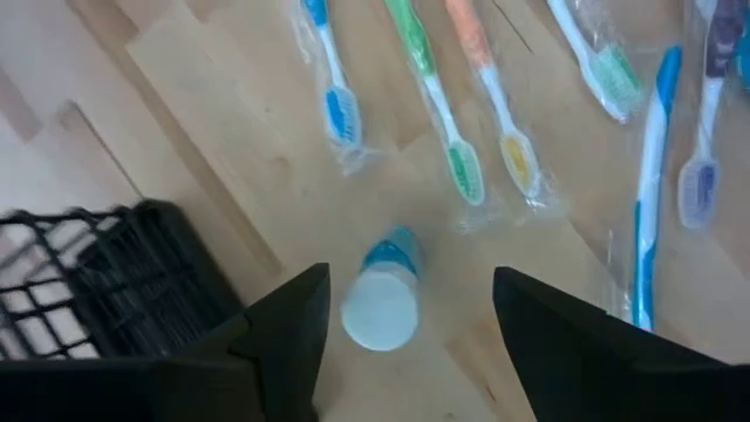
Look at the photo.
If the white cap at x=379, y=308 were picked up and set down right beside the handle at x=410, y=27, would it have moved mostly away from the camera or toward the camera?
away from the camera

If they were exactly equal in size, which would fill more of the frame: the handle or the white cap at x=379, y=308?
the white cap

